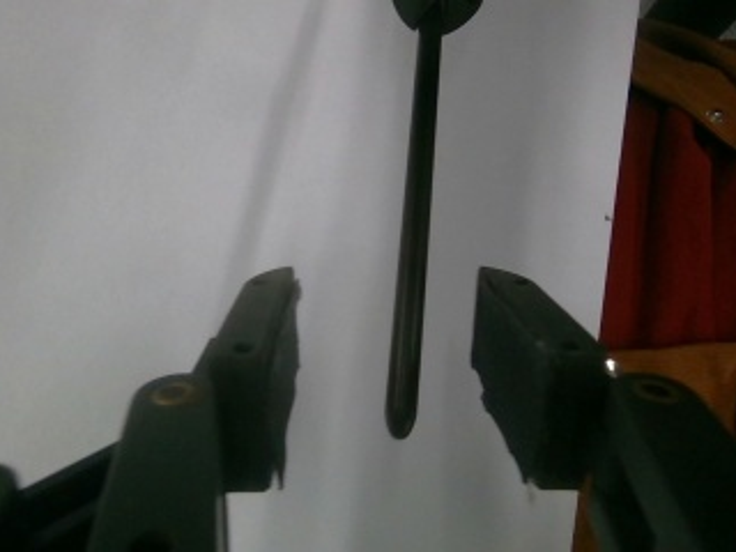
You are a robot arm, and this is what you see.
Between pixel (95,270) and pixel (557,35), which is further from where the shot was taken?
Answer: Pixel (557,35).
Less than 7cm between the lens and pixel (79,313)? Write 1 for yes and 0 for no.
Answer: 0
I'm wondering how far pixel (371,325) is from pixel (327,438). [cm]
Answer: 3.7cm.
